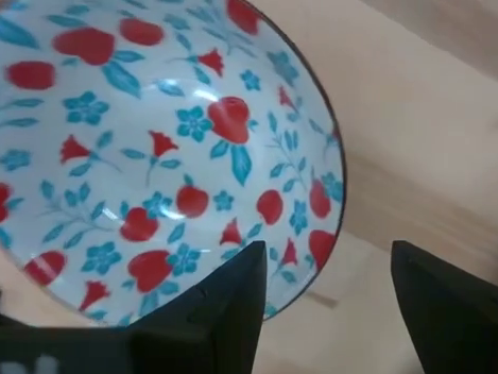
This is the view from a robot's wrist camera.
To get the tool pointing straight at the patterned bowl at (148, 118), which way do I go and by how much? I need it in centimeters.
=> Left 7.2cm, then up 3.5cm.
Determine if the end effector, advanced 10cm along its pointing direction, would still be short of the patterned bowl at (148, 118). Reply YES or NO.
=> NO.
